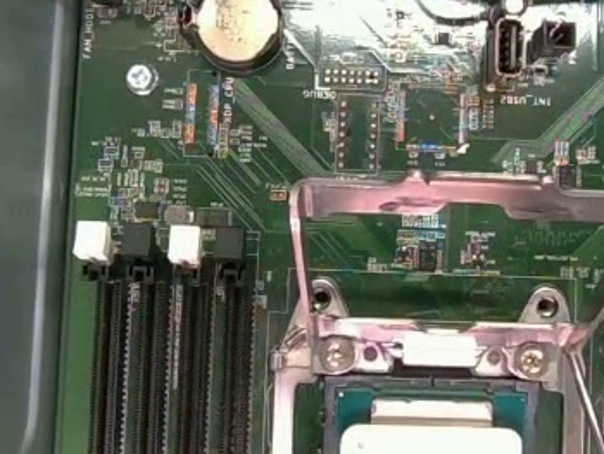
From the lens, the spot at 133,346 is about 6.7 in away.
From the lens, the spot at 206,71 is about 6.8 in away.
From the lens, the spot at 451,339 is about 6.2 in away.
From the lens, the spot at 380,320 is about 6.5 in away.
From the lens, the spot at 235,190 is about 6.8 in away.
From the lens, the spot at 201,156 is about 6.8 in away.
